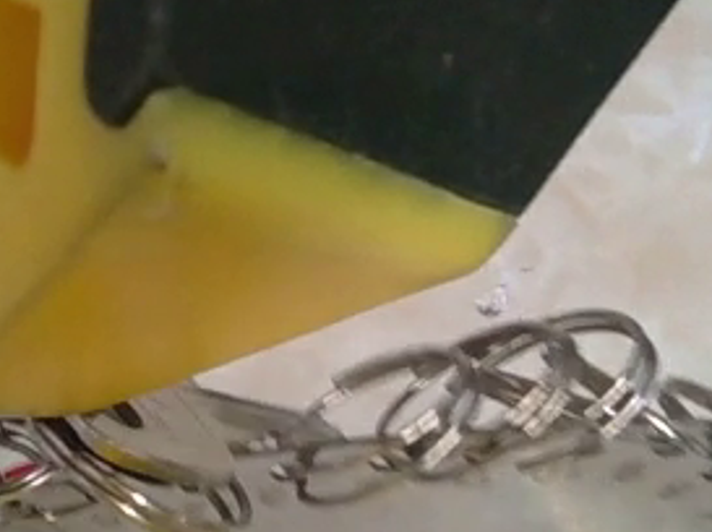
camera depth of the surface at column 280, row 183 (mm): 53
line length the surface at column 170, row 340 to the surface at column 280, row 183 (mm): 19
camera range to the surface at column 554, row 48 (mm): 68
